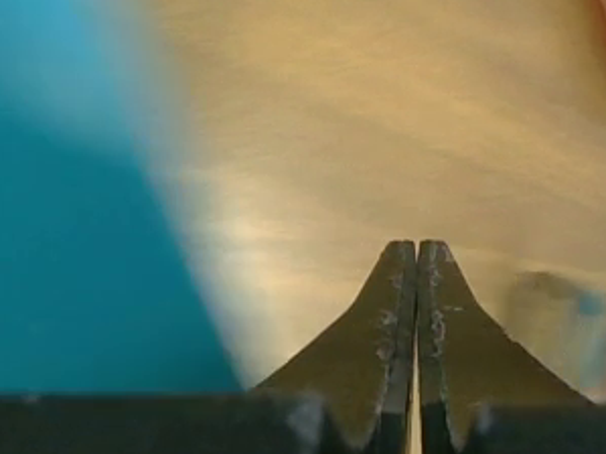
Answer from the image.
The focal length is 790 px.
Is the point at (398, 112) or is the point at (71, 331) the farther one from the camera?

The point at (398, 112).

Which is nearest the camera out of the point at (159, 65) and the point at (369, 345)?

The point at (369, 345).

Let me know the depth of the point at (106, 181).

Around 18.0 centimetres.

